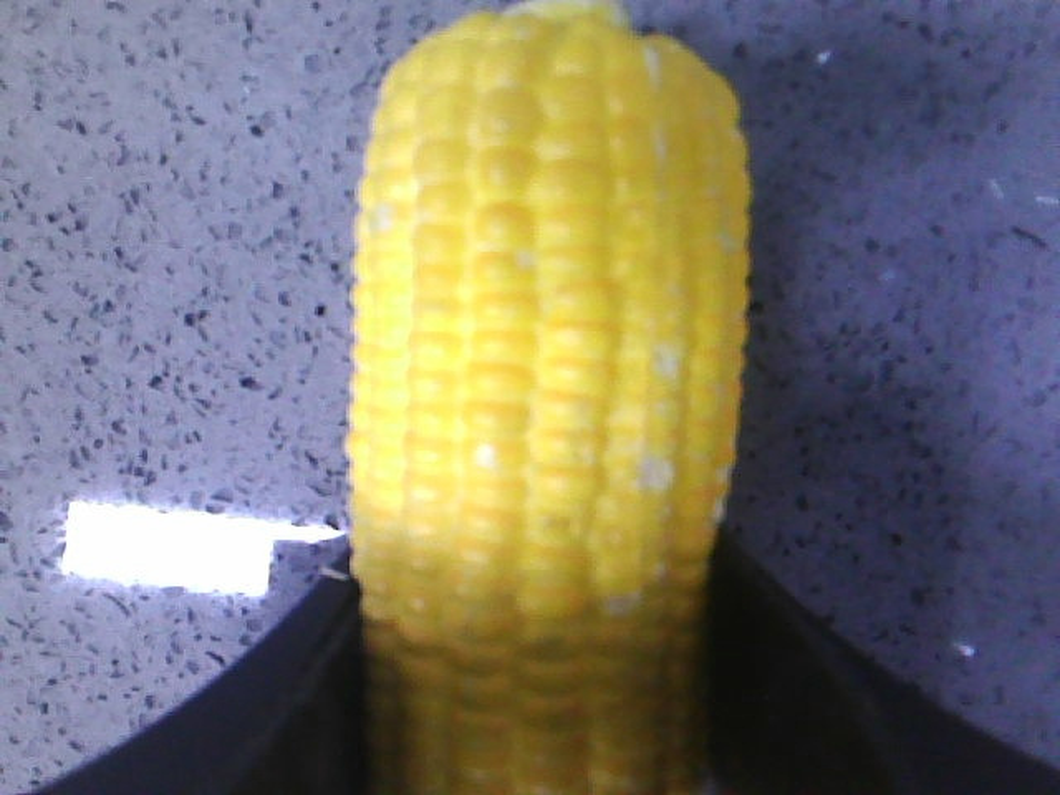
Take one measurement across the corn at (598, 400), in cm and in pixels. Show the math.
Physical size ≈ 4.6 cm
Edge pixels: (351, 393), (737, 404)
Apparent size = √((737 - 351)² + (404 - 393)²) = 386 px
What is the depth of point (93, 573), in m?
0.140
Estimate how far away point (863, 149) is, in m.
0.134
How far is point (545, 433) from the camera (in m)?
0.086
